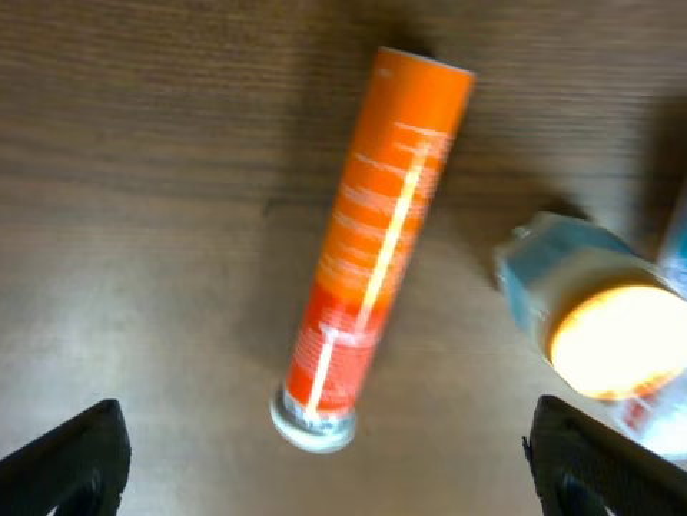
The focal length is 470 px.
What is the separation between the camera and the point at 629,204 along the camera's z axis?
16.8 centimetres

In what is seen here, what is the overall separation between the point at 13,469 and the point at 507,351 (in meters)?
0.176

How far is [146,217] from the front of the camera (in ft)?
0.539

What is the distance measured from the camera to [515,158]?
159mm

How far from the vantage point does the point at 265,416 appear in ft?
0.688

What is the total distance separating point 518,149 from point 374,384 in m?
0.112

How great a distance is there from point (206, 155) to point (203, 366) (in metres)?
0.091

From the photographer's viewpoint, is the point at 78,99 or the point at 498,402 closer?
the point at 78,99

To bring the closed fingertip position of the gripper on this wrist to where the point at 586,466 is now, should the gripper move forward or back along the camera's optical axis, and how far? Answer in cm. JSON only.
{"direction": "back", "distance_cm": 2.0}

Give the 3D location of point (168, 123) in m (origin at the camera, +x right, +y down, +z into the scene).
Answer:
(-0.057, -0.044, 0.150)

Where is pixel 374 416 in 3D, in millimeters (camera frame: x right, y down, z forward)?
(14, 72, 212)

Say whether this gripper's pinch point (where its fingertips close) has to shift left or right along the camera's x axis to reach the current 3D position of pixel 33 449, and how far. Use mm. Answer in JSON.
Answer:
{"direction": "left", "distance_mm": 46}

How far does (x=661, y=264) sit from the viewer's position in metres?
0.177

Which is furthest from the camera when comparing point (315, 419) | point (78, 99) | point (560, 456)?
point (315, 419)

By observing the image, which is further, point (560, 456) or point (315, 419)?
point (315, 419)

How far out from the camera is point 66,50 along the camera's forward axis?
138mm

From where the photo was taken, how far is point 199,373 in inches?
7.76

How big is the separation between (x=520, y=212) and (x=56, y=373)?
200 millimetres

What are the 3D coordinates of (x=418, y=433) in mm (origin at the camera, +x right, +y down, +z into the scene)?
(35, 82, 218)

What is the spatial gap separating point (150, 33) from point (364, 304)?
10.5cm

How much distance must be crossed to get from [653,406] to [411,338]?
3.82 inches

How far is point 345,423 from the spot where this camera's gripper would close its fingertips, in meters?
0.086

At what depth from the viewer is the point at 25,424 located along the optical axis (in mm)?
208

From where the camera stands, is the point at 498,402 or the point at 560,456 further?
the point at 498,402

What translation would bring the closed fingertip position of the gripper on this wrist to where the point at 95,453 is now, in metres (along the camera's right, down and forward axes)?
(-0.042, 0.001, -0.014)

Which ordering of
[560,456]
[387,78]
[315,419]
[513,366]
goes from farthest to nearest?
1. [513,366]
2. [315,419]
3. [387,78]
4. [560,456]

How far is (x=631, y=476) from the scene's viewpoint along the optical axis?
2.56 inches
